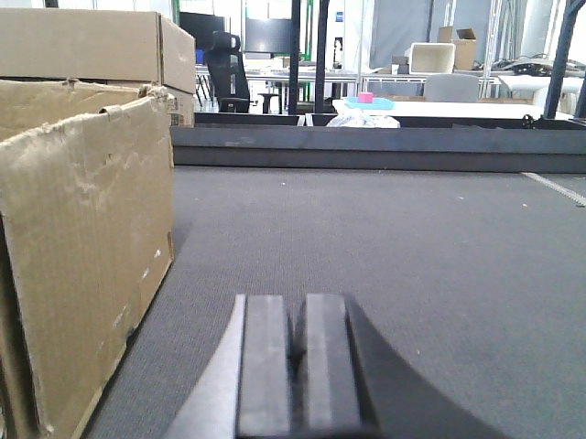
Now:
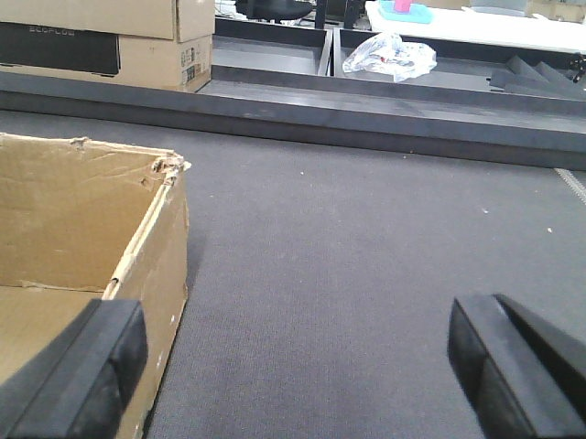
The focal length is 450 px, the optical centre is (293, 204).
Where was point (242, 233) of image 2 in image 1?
[227, 220]
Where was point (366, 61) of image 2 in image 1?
hidden
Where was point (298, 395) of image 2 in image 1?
[292, 314]
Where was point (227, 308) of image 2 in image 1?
[214, 264]
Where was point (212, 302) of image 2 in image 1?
[199, 261]
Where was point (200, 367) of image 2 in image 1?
[188, 301]
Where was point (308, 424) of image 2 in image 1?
hidden
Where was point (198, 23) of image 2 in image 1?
[181, 77]
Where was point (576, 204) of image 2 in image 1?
[547, 191]
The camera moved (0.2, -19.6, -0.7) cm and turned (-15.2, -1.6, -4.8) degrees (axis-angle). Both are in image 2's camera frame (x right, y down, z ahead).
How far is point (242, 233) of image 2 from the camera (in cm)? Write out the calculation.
In image 1: (227, 220)
Lens distortion: small
Without the rotation = (227, 220) rotated by (15.2, 1.6, 4.8) degrees = (242, 94)
Parallax in y = 94 - 233 = -139 px
Pixels from centre = 94 - 204 = -110 px
Depth = (focal length × move down - pixels from centre × move ahead) / parallax = (450 × (-19.6) - (-110) × (-0.7)) / (-139) = (-8820 - 77) / (-139) = -8897 / (-139) = 64.0 cm
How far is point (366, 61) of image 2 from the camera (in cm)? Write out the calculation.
In image 1: hidden, so can't triangulate
Estimated depth ≈ 157.2 cm
